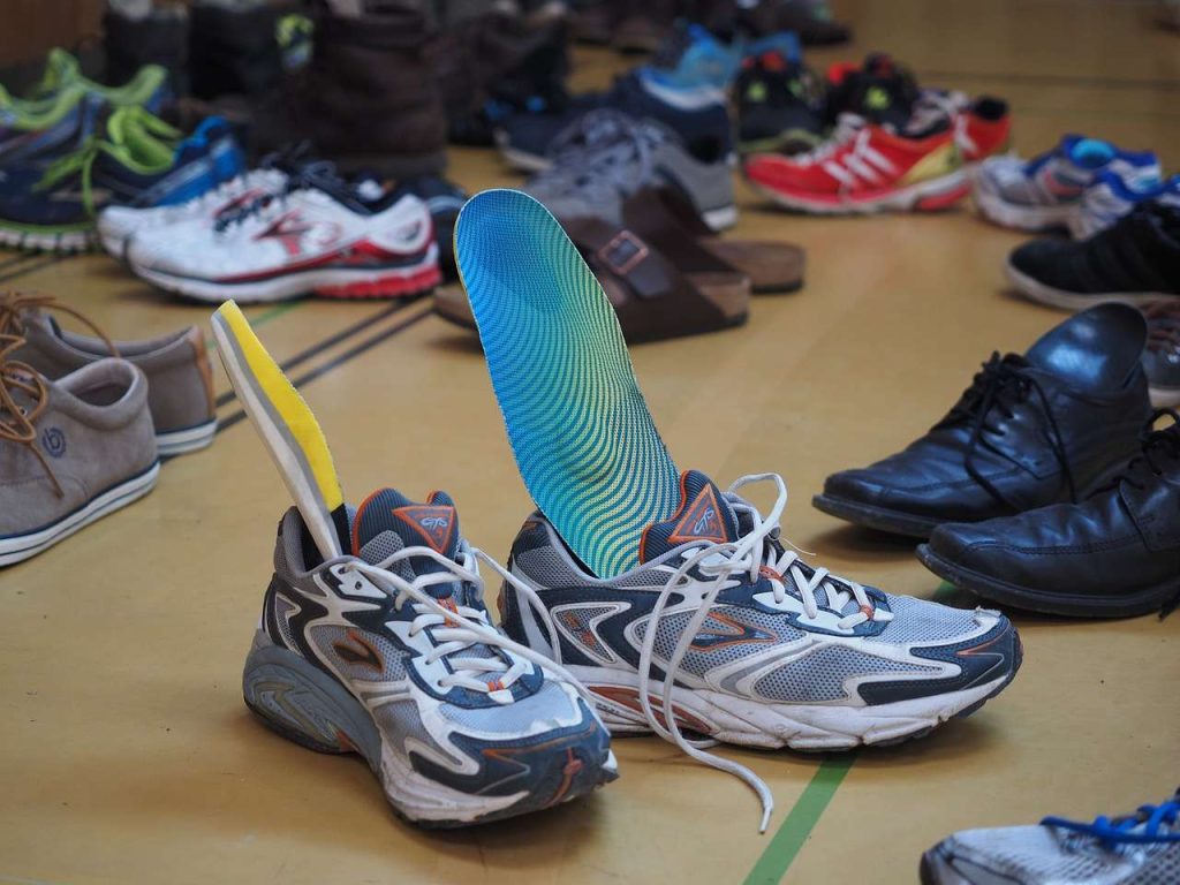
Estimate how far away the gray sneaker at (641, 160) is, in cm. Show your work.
Edges: (525, 187), (737, 207)
True size across the view ≈ 38.4 cm
Apparent size = √((737 − 525)² + (207 − 187)²) = 213 px
Focal length ≈ 1540 px
Depth = focal length × true size / apparent size = 1540 × 38.4 / 213 = 277.6 cm
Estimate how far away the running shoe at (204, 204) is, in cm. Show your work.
Edges: (99, 240), (277, 166)
True size across the view ≈ 32.8 cm
Apparent size = √((277 − 99)² + (240 − 166)²) = 193 px
Depth = focal length × true size / apparent size = 1540 × 32.8 / 193 = 261.7 cm
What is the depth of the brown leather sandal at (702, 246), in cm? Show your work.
Edges: (623, 201), (802, 287)
True size across the view ≈ 33.3 cm
Apparent size = √((802 − 623)² + (287 − 201)²) = 199 px
Depth = focal length × true size / apparent size = 1540 × 33.3 / 199 = 257.7 cm
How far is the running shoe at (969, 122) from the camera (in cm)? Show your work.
Edges: (923, 106), (1009, 106)
True size across the view ≈ 18.4 cm
Apparent size = 1009 − 923 = 86 px
Depth = focal length × true size / apparent size = 1540 × 18.4 / 86 = 329.5 cm
